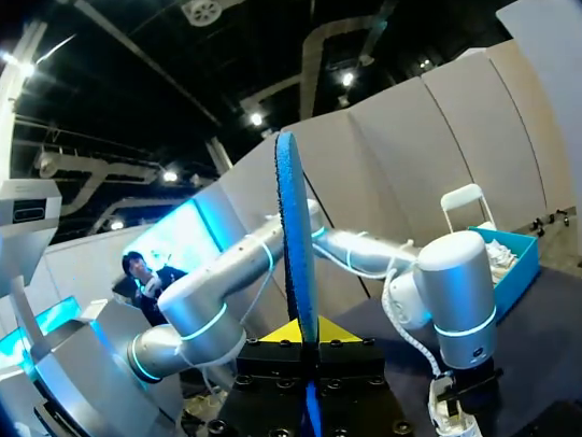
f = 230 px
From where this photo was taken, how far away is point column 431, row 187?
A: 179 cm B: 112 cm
A
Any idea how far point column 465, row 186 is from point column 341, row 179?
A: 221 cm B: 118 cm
B
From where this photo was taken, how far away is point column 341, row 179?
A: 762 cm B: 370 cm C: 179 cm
C
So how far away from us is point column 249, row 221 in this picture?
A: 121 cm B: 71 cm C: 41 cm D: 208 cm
D
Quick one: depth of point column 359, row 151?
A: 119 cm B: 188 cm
B
